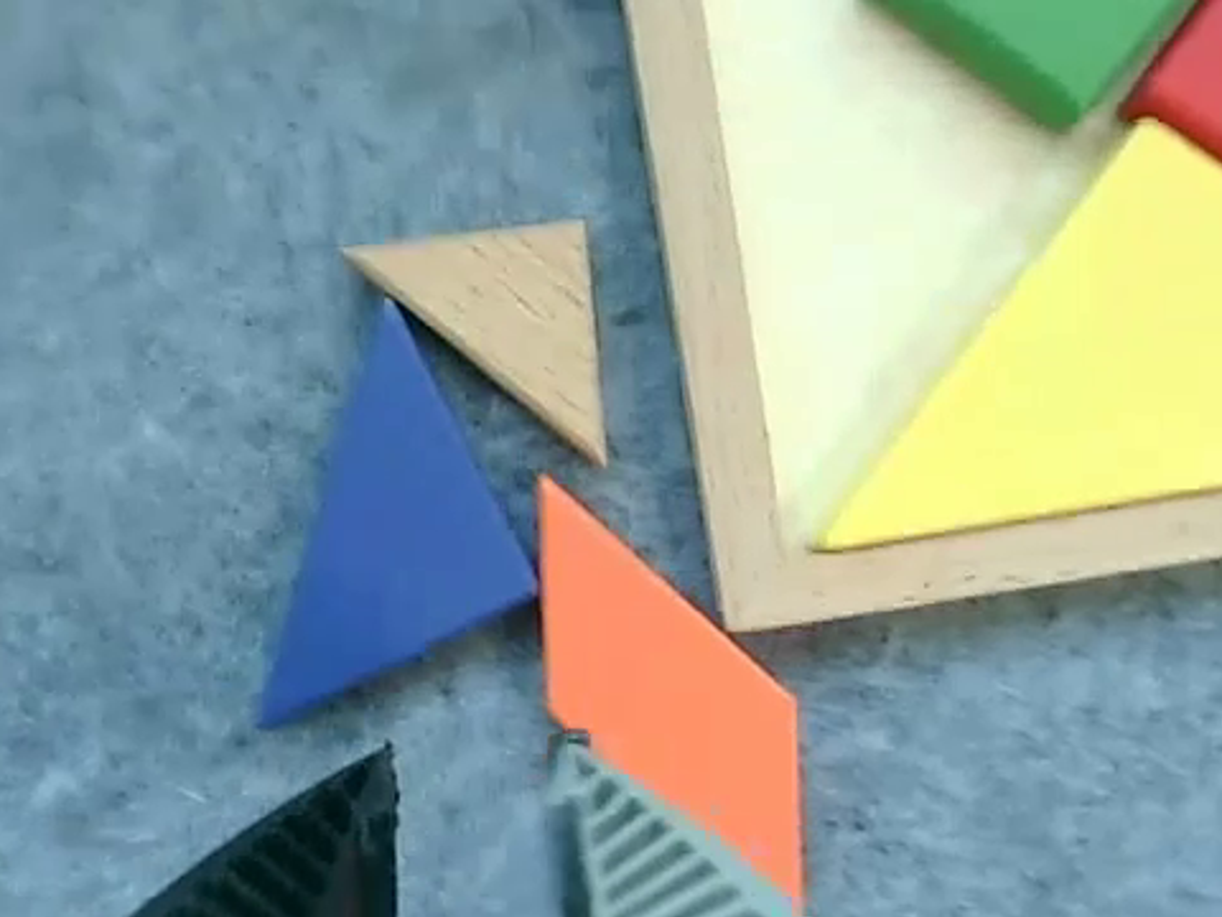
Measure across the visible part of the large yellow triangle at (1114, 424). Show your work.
True size ≈ 3.5 cm
Endpoints: (986, 324), (1199, 490)
Size in pixels = sqrt((1199 - 986)^2 + (490 - 324)^2) = 270 px
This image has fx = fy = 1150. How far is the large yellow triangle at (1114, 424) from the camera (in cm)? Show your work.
Distance = focal length * true size / size in pixels = 1150 * 3.5 / 270 = 14.9 cm
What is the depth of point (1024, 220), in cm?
15.7
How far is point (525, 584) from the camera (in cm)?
16.4
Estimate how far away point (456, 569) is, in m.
0.164
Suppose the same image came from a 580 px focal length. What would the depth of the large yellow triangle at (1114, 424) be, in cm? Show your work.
Distance = focal length * true size / size in pixels = 580 * 3.5 / 270 = 7.5 cm
